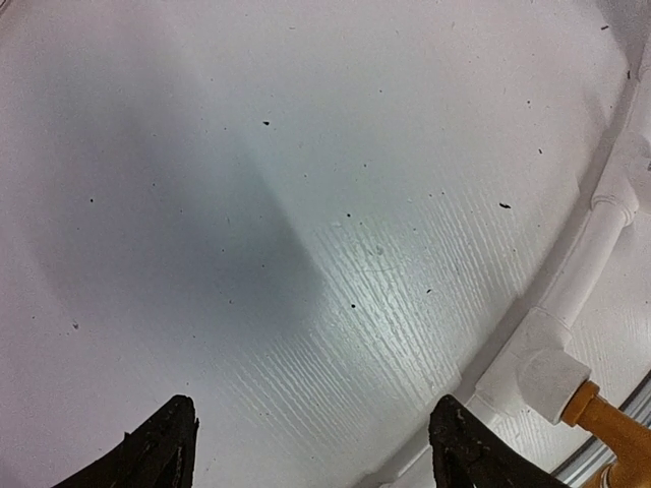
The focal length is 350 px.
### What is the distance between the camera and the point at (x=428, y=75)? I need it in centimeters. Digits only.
16.9

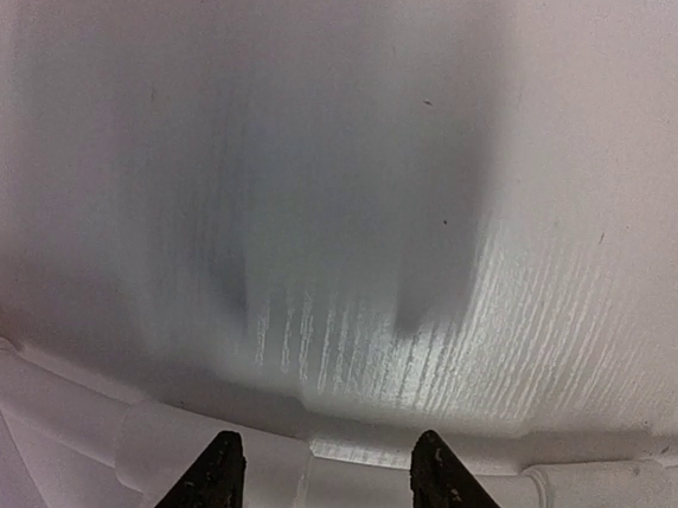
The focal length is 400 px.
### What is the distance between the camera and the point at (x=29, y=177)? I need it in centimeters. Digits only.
11.5

